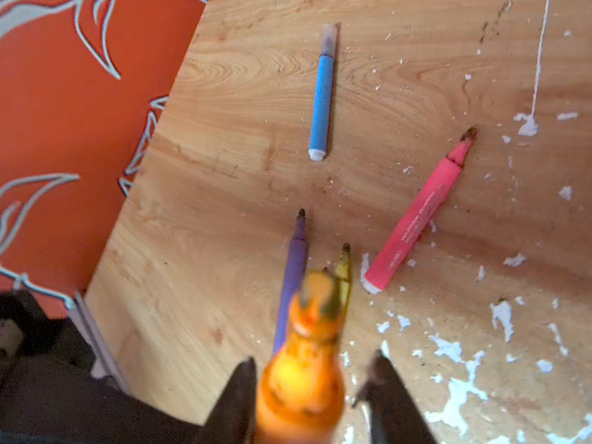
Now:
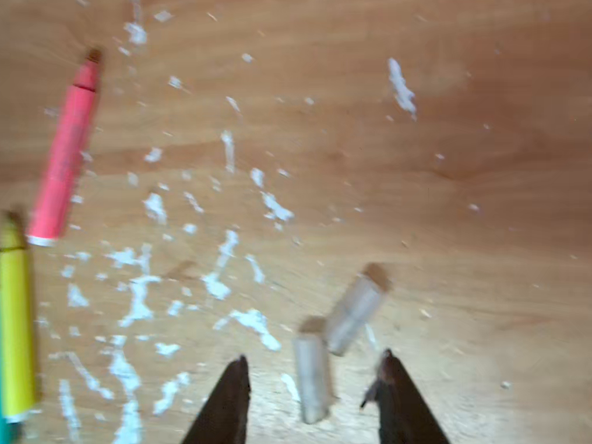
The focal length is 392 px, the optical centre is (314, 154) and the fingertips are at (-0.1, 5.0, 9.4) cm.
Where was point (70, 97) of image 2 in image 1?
[438, 167]
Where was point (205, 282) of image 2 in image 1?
[551, 443]
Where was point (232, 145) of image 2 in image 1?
out of view
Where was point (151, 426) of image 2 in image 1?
out of view
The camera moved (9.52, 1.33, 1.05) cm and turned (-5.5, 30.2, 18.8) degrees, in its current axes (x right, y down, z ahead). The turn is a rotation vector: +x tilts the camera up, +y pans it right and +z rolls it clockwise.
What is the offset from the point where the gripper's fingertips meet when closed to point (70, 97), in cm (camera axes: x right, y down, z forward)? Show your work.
Same point in image 1: (438, 167)
Lens distortion: small
With the camera's turn undone = (438, 167) rotated by (5.5, -30.2, -18.8) degrees = (221, 123)
Shift in x = 221 - 70 = 151 px
Pixels from centre = 221 - 314 = -93 px
Depth = (focal length · move right - pixels from centre · move ahead) / shift = (392 · 9.52 - (-93) · 1.05) / 151 = (3731.84 - (-97.65)) / 151 = 3829.49 / 151 = 25.4 cm
Right of the camera ≈ -15.7 cm
Down from the camera ≈ -3.5 cm
From the fingertips = (right, down, depth) - fingertips = (-15.7, -3.5, 25.4) - (-0.1, 5.0, 9.4) = (-15.6, -8.5, 16.0) cm
Between the fingers? no
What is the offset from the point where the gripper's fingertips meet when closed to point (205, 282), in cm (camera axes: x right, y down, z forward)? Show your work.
Same point in image 1: (551, 443)
Lens distortion: small
With the camera's turn undone = (551, 443) rotated by (5.5, -30.2, -18.8) degrees = (373, 304)
Shift in x = 373 - 205 = 168 px
Pixels from centre = 373 - 314 = 59 px
Depth = (focal length · move right - pixels from centre · move ahead) / shift = (392 · 9.52 - 59 · 1.05) / 168 = (3731.84 - 61.95) / 168 = 3669.89 / 168 = 21.8 cm
Right of the camera ≈ -6.0 cm
Down from the camera ≈ 6.7 cm
From the fingertips = (right, down, depth) - fingertips = (-6.0, 6.7, 21.8) - (-0.1, 5.0, 9.4) = (-5.9, 1.7, 12.4) cm
Between the fingers? no
